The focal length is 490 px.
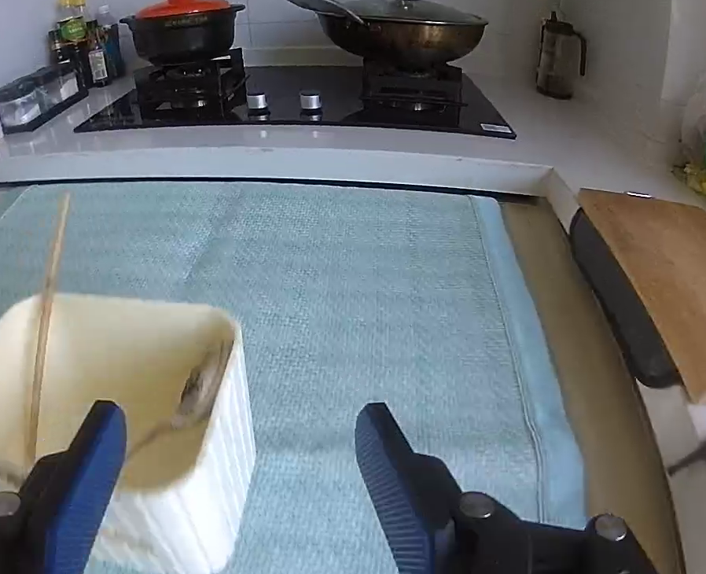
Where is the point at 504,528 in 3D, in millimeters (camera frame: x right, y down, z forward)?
(29, 41, 74)

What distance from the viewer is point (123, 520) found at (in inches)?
7.61

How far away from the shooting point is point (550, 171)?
0.636m

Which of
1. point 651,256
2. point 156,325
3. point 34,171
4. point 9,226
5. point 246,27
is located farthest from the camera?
point 246,27

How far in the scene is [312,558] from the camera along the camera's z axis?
10.89 inches

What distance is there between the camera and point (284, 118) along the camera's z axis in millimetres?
732

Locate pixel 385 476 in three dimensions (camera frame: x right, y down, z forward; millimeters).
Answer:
(8, 40, 98)

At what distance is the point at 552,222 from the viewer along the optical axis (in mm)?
633

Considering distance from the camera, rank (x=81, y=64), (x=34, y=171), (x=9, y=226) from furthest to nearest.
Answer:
(x=81, y=64)
(x=34, y=171)
(x=9, y=226)

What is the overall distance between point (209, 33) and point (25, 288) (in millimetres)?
591

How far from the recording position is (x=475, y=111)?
0.802 meters

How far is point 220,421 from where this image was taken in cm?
22.1

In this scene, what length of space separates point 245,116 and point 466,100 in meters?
0.416

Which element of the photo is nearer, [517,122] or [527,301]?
[527,301]

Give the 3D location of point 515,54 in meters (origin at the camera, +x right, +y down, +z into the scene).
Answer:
(0.431, -0.558, 1.056)

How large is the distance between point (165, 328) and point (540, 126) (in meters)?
0.746

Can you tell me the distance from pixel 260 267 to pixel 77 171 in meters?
0.398

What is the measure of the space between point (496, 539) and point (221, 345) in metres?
0.223

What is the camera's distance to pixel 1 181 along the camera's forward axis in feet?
2.217

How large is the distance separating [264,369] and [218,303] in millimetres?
102

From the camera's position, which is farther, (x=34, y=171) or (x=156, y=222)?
(x=34, y=171)

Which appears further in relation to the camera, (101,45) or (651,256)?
(101,45)

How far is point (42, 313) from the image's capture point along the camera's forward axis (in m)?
0.268
